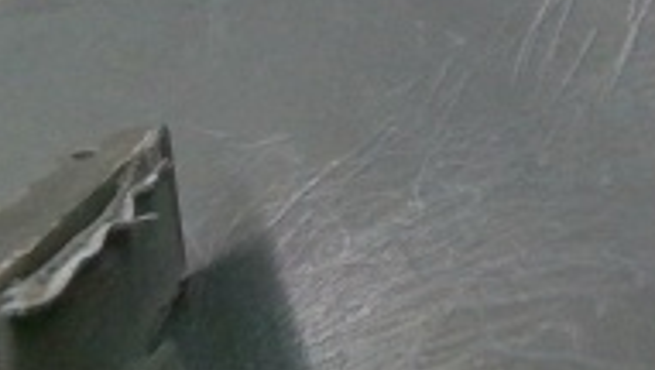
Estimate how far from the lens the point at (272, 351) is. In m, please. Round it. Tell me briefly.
Seen from the camera, the point at (272, 351) lies at a depth of 0.09 metres.
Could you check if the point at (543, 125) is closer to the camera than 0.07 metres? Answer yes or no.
no
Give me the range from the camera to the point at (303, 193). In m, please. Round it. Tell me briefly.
Relative to the camera, the point at (303, 193) sits at a depth of 0.10 metres.
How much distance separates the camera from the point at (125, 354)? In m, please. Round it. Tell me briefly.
From the viewpoint of this photo, the point at (125, 354) is 0.08 metres away.
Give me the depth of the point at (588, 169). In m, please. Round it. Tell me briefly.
The point at (588, 169) lies at roughly 0.09 metres from the camera.
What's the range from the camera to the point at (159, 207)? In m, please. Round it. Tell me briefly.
From the lens, the point at (159, 207) is about 0.09 metres away.
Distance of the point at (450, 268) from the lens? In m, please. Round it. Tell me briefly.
In this image, the depth of the point at (450, 268) is roughly 0.09 metres.
